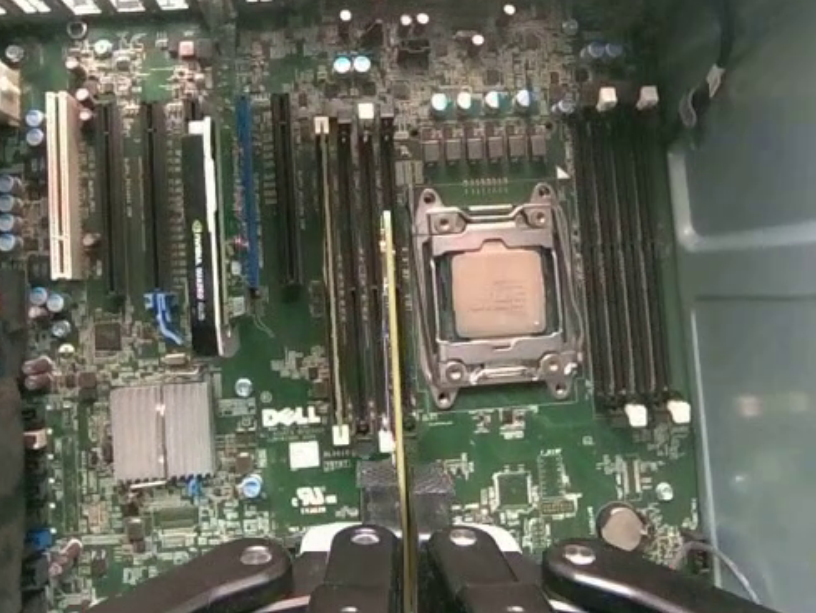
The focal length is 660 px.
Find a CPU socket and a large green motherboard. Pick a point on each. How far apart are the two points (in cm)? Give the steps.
CPU socket: at (493, 323), depth ≈ 30.7 cm
Large green motherboard: at (192, 288), depth ≈ 24.2 cm
Offset in the image plane ≈ 12.5 cm
Depth offset = 30.7 - 24.2 = 6.5 cm
Total distance = √(offset in the image plane² + depth offset²) = √(12.5² + 6.5²) = 14.1 cm
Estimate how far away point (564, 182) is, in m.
0.322
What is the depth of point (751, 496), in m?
0.278
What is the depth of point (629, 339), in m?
0.316
